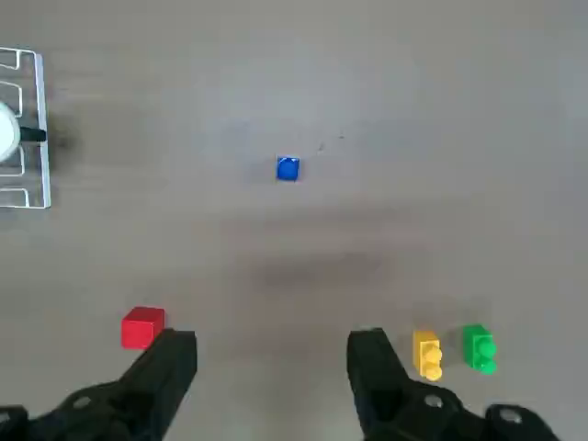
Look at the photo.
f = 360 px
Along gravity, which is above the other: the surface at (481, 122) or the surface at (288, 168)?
The surface at (288, 168).
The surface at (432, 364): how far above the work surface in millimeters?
46 millimetres.
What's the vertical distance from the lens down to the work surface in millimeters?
554 millimetres.
